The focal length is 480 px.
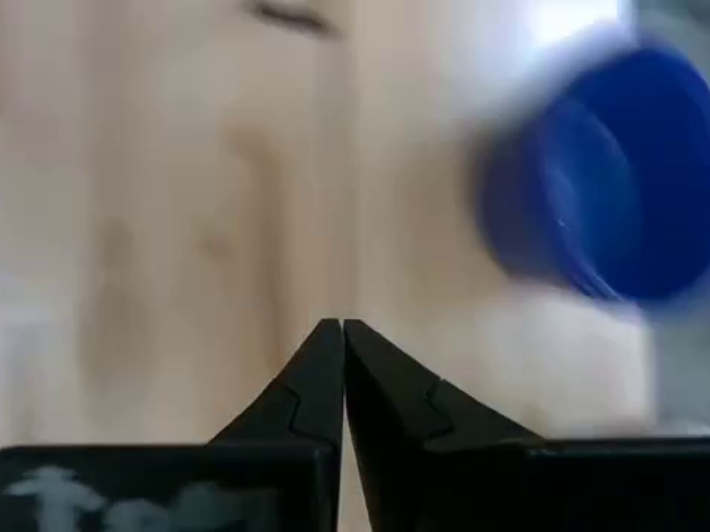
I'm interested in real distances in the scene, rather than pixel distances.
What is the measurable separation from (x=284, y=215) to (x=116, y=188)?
0.119m

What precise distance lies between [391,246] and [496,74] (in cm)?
11.5

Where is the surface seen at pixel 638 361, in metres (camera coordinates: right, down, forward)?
(0.166, 0.056, 0.300)

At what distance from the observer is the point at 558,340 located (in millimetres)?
270

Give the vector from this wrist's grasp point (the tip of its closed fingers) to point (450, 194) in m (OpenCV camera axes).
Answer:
(0.047, -0.054, 0.133)

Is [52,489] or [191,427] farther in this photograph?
[191,427]

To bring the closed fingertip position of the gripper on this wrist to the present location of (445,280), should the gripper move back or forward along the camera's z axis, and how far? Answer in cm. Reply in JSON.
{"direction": "forward", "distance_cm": 12.8}

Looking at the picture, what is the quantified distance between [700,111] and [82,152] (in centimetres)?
34.1

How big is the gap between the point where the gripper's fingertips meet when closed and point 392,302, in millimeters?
115

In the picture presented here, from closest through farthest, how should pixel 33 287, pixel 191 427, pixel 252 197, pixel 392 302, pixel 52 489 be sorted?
pixel 52 489 < pixel 392 302 < pixel 33 287 < pixel 191 427 < pixel 252 197

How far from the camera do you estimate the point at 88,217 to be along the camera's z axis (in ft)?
0.956

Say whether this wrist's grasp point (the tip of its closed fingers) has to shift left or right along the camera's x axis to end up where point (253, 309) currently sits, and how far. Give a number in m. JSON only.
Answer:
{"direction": "left", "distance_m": 0.073}

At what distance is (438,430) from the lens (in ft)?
0.208

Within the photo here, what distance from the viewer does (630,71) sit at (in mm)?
239

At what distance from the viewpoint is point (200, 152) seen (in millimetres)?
329

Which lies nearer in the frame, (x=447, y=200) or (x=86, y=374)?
(x=447, y=200)

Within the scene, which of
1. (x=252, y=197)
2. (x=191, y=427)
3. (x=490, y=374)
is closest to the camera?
(x=490, y=374)

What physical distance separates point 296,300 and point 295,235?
4.9 cm

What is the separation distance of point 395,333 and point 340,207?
0.177 metres

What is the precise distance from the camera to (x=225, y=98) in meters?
0.340

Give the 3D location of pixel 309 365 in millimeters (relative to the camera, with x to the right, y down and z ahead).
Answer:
(-8, 17, 81)

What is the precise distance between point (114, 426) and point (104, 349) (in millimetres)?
50

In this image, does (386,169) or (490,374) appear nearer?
(386,169)

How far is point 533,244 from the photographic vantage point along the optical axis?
21.5 cm

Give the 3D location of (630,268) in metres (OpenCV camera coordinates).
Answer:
(0.134, 0.001, 0.249)

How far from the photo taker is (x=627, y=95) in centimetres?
24.8

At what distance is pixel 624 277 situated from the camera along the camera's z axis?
24.4cm
